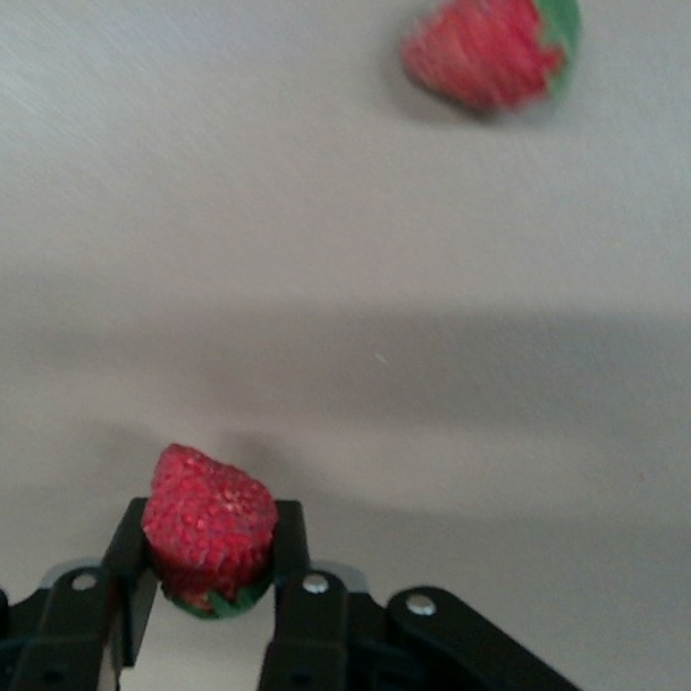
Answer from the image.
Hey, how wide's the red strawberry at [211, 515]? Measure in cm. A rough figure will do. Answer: Around 3 centimeters
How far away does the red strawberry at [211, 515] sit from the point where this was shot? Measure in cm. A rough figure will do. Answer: Around 13 centimeters
